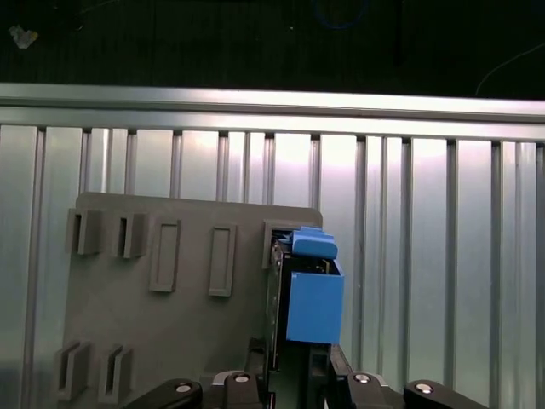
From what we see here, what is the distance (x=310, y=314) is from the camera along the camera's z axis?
122mm

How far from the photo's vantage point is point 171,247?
0.272m

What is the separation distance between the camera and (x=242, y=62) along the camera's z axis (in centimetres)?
109.2

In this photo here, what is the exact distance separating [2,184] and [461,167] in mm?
395

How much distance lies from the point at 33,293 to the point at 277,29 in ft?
3.548

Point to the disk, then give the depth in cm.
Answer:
(311, 298), 12.3 cm

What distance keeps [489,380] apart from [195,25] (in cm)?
119.3

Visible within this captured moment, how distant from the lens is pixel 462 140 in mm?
293

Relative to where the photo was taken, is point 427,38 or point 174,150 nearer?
point 174,150

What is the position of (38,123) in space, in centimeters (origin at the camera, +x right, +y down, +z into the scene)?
(-20.2, -7.4, 28.7)

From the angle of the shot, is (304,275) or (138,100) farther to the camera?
(138,100)

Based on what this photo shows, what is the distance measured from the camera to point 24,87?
28.6 centimetres

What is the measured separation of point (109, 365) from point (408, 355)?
0.244 m

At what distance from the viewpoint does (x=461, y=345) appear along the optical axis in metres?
0.287

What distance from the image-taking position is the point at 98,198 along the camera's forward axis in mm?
279

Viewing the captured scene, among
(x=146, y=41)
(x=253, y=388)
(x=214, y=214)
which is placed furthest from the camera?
(x=146, y=41)

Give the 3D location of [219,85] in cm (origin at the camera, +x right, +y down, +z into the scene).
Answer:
(-17.3, -39.8, 108.6)

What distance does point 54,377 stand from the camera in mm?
254
